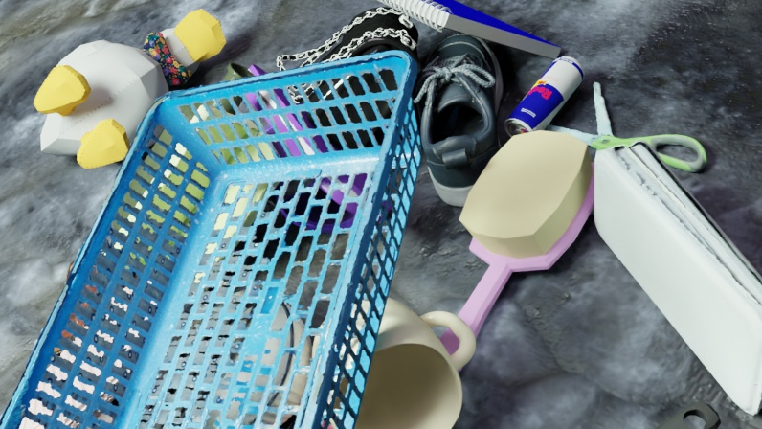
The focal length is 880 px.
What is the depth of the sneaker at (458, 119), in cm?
84.1
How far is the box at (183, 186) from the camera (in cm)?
81.0
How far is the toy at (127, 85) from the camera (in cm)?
105.3
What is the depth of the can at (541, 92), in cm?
82.2
